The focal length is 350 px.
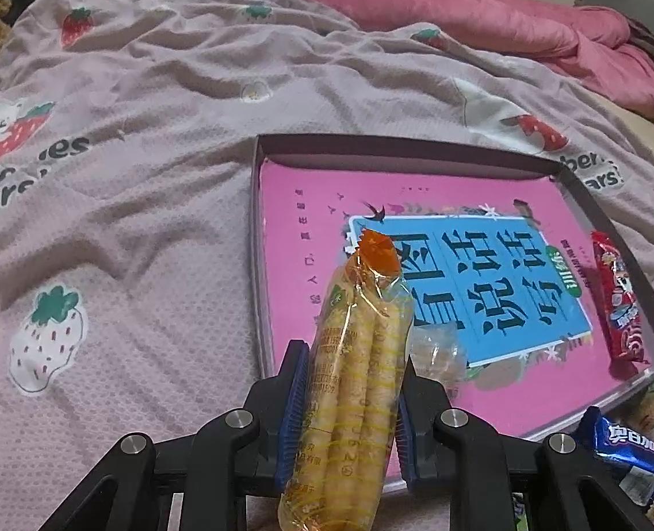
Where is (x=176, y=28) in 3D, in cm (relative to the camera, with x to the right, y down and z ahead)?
(-19.6, -29.7, 34.7)

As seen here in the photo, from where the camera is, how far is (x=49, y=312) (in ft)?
0.539

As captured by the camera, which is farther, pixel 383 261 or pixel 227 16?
pixel 227 16

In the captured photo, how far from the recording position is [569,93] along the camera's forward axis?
46.2 cm

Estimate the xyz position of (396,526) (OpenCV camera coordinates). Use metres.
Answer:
(0.029, 0.119, 0.128)

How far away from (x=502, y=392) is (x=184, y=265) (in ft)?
0.639

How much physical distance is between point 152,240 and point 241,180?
0.077 meters

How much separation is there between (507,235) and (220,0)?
0.491 meters

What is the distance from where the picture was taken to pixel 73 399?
133 mm

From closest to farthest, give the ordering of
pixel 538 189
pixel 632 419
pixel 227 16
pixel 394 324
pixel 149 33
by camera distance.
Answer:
pixel 394 324 < pixel 632 419 < pixel 538 189 < pixel 149 33 < pixel 227 16

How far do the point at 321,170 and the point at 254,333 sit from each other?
13.6cm

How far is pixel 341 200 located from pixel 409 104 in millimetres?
177

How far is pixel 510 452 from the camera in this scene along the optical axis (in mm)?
65

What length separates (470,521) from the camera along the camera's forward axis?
0.046 meters

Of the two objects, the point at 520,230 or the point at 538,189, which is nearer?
the point at 520,230

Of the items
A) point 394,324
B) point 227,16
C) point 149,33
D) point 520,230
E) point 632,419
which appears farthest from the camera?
point 227,16

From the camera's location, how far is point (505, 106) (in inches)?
13.46

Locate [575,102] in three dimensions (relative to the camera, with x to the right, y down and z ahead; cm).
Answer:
(41.6, -27.8, 44.5)

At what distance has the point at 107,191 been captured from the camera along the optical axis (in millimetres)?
203

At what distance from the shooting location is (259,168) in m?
0.234

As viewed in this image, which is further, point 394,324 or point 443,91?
point 443,91

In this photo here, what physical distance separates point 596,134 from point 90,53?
72.1 cm

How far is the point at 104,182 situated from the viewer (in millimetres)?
206
